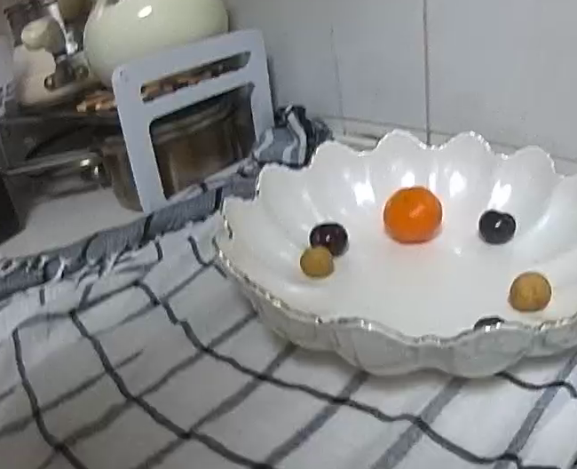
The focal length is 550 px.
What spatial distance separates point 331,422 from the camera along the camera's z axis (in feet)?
0.917

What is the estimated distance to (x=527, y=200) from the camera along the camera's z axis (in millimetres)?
415

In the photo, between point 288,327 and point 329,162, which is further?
point 329,162

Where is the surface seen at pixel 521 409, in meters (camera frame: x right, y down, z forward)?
(0.124, 0.091, 0.261)

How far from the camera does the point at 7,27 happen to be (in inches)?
28.12

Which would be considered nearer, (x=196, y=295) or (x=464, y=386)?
(x=464, y=386)

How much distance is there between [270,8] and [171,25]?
12.0 cm

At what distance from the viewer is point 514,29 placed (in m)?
0.408

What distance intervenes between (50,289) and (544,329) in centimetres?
41.0

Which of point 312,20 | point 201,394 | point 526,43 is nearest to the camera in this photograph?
point 201,394

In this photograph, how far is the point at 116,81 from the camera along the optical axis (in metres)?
0.461

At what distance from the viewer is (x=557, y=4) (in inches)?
14.67

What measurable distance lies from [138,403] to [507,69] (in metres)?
0.384

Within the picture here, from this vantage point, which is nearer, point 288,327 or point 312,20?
point 288,327

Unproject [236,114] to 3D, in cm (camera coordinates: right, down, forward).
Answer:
(-5.9, -13.4, 59.8)

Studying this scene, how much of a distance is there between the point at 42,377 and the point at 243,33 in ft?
1.266

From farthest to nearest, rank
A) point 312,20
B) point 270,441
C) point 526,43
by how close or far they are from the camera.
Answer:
point 312,20, point 526,43, point 270,441

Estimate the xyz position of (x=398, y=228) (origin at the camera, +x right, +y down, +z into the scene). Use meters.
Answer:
(0.084, -0.005, 0.417)

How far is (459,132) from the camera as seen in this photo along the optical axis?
1.607ft

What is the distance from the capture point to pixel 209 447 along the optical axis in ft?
0.909

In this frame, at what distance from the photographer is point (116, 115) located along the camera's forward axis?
508 millimetres

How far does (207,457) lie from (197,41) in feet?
1.379

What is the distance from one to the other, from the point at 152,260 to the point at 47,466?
0.217m
